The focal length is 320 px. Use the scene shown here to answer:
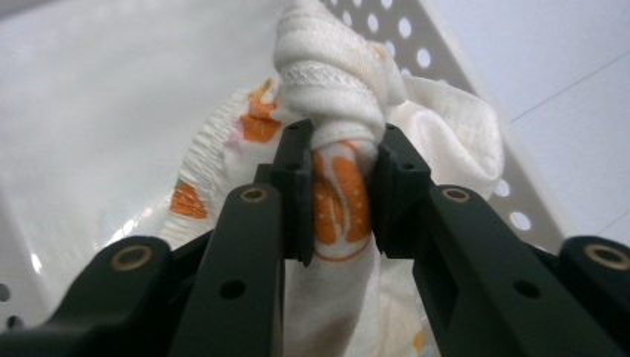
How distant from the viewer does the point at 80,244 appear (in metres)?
0.164

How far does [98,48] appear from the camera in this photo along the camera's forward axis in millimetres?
182

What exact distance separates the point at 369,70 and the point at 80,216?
0.163 metres

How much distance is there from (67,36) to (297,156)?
0.180m

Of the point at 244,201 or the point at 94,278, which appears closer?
the point at 94,278

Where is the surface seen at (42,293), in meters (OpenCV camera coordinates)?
(-0.135, 0.057, 0.159)

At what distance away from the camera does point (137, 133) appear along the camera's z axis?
176mm

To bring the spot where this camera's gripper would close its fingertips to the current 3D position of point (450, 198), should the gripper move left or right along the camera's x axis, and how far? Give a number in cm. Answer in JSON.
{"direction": "right", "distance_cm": 2.8}

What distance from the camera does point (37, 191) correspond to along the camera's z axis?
0.166 m

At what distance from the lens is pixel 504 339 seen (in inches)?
1.92

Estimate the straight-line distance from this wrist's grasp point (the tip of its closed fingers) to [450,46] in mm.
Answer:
162

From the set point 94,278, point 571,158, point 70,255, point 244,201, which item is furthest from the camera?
point 571,158

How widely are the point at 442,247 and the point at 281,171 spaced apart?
4.1cm

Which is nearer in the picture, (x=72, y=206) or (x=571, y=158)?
(x=72, y=206)

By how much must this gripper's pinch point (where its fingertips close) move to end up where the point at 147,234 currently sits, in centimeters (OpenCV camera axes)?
(-9.2, 3.4, 6.0)

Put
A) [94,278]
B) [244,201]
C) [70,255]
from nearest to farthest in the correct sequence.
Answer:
[94,278], [244,201], [70,255]

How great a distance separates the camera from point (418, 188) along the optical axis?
8.3 centimetres

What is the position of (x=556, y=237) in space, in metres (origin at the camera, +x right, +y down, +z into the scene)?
(0.153, 0.037, 0.203)

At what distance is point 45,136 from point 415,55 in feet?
0.727

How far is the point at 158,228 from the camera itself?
0.556 feet

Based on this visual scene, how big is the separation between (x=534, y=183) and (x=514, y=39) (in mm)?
102

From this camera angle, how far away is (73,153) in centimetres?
17.1

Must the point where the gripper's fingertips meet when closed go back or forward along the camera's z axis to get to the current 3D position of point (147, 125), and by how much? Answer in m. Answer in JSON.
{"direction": "forward", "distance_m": 0.070}

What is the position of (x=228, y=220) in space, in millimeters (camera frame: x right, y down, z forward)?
(-19, 9, 69)

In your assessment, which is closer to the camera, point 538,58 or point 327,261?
point 327,261

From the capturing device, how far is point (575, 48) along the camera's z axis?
0.230m

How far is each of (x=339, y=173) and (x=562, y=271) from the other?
54 mm
